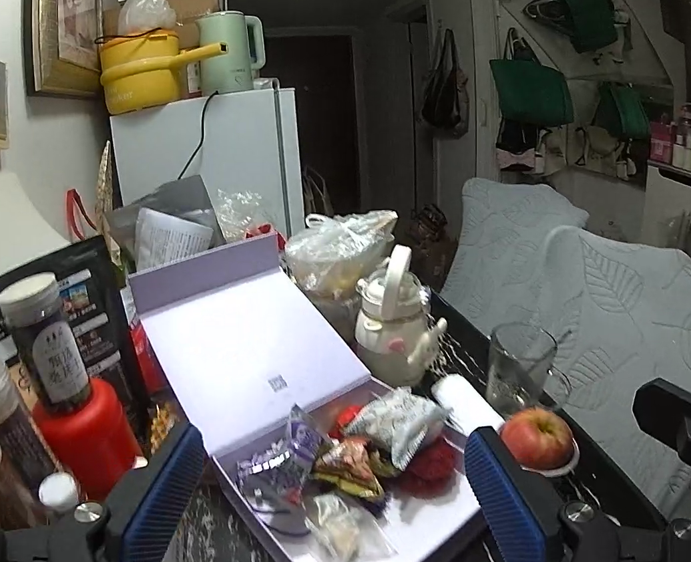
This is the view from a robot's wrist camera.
The picture puts the spot at (634,433) at a depth of 457 millimeters.
Comparing how far the spot at (162,302) and the spot at (292,424) are from the camera, the farther is the spot at (162,302).
When the spot at (242,8) and the spot at (482,252) are compared by camera distance, the farther is the spot at (242,8).
The picture puts the spot at (27,292) at a depth of 258 millimeters.
The depth at the spot at (162,541) is 75 millimeters.
As the crow flies, the spot at (162,541) to the spot at (292,424) is 338 millimeters.
The real-world distance between the spot at (162,302) and the spot at (634,433) is approximately 692 millimeters.
Measured in 3D, the distance from the spot at (482,252) to the spot at (27,292) is 997 millimeters.
